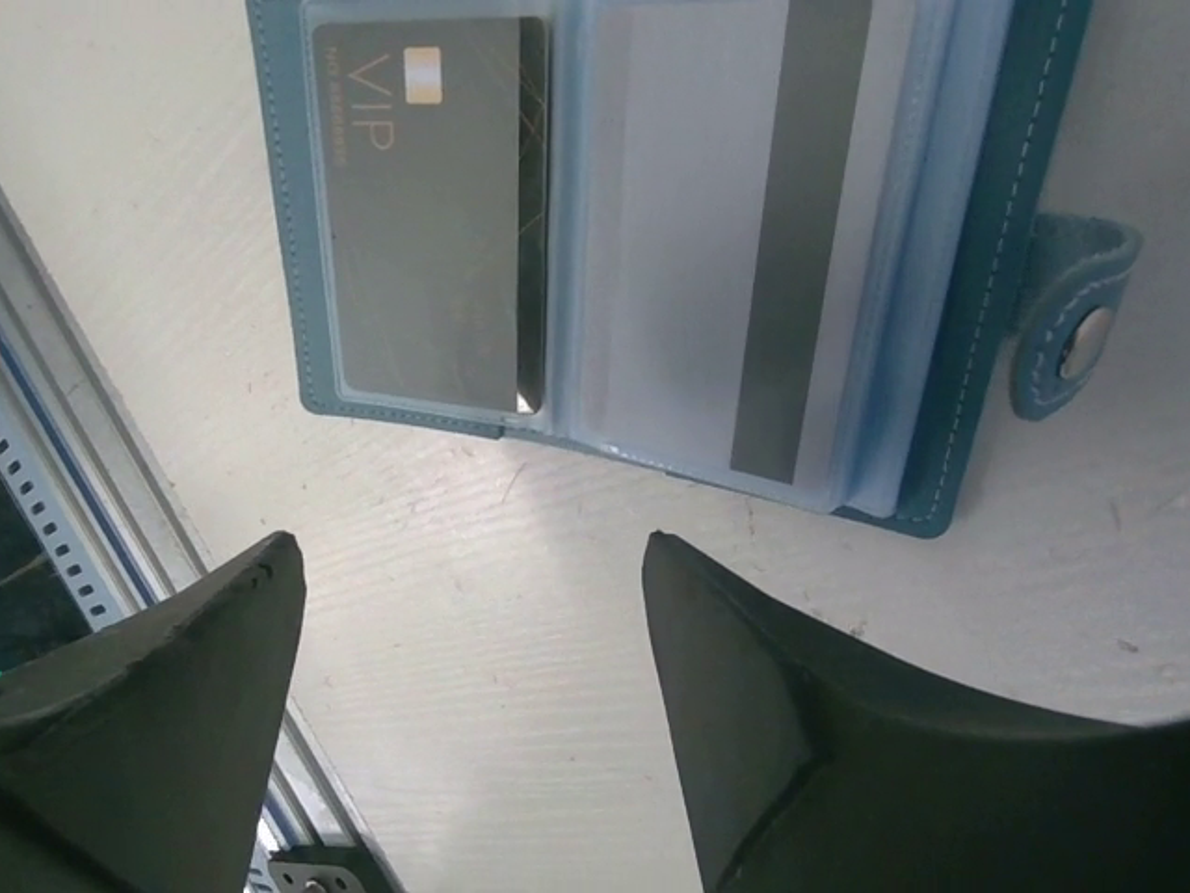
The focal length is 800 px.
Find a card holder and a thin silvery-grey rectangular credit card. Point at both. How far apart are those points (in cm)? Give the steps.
Card holder: at (638, 205), depth ≈ 15.6 cm
Thin silvery-grey rectangular credit card: at (430, 88), depth ≈ 16.7 cm
Gap across the image ≈ 5.0 cm
Depth gap = 16.7 − 15.6 = 1.1 cm
Total distance = √(gap across the image² + depth gap²) = √(5.0² + 1.1²) = 5.1 cm
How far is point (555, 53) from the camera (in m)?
0.15
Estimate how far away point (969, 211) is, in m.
0.13
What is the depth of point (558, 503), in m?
0.21
